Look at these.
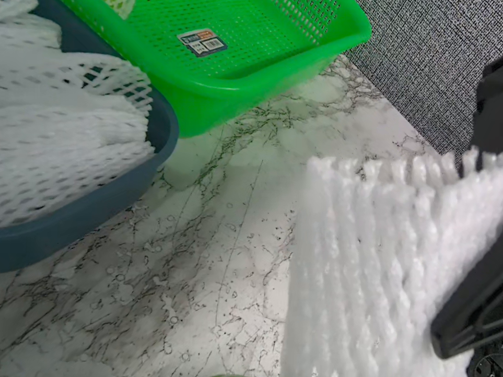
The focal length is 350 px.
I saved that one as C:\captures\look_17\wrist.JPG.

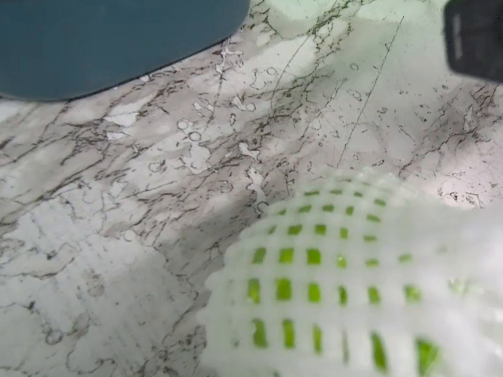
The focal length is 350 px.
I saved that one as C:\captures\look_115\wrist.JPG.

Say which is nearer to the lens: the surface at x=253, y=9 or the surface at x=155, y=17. the surface at x=155, y=17
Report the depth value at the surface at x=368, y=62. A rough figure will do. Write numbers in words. twenty-two centimetres
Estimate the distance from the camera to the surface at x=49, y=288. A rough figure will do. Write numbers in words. fifteen centimetres
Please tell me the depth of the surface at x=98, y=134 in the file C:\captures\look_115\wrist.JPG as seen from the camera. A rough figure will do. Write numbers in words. eighteen centimetres
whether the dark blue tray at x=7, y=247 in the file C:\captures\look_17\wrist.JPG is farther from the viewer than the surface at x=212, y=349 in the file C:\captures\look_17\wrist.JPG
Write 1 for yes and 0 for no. 0
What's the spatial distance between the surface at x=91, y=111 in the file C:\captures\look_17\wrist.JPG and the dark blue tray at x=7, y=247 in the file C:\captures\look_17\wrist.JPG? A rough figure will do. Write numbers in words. nine centimetres
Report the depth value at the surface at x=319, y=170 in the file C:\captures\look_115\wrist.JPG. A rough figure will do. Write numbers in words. eighteen centimetres
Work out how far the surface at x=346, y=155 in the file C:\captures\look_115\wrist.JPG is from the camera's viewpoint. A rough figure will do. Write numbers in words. eighteen centimetres
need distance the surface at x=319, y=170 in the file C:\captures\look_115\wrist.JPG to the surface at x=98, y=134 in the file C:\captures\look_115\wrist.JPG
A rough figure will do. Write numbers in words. ten centimetres
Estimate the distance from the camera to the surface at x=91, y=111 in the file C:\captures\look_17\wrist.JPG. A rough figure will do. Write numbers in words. twenty-six centimetres
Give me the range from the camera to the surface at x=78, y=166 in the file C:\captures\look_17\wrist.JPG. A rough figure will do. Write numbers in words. twenty-six centimetres
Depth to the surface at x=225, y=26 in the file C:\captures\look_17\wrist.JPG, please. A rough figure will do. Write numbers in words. fifty centimetres
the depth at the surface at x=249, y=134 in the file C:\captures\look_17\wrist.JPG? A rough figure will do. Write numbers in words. forty-one centimetres
